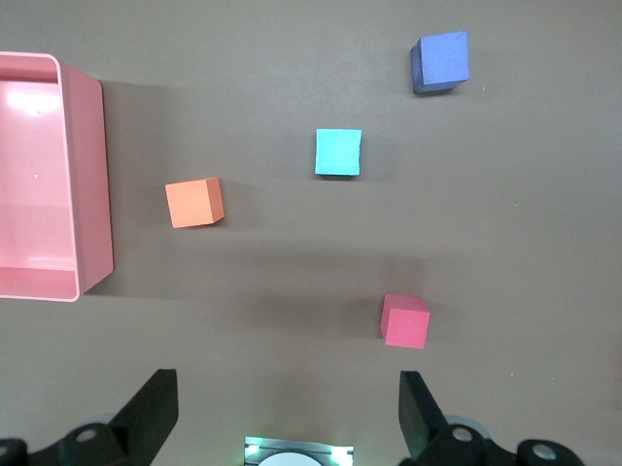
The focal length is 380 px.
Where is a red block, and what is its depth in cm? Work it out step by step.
Pixel: (404, 313)
Endpoints: (402, 345), (408, 296)
Span in pixels = √((408 − 402)² + (345 − 296)²) = 49 px
Actual span ≈ 7.5 cm
Distance from the camera = focal length × actual span / span in pixels = 380 × 7.5 / 49 = 58.2 cm
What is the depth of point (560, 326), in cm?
60.2
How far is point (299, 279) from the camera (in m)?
0.606
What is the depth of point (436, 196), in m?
0.568
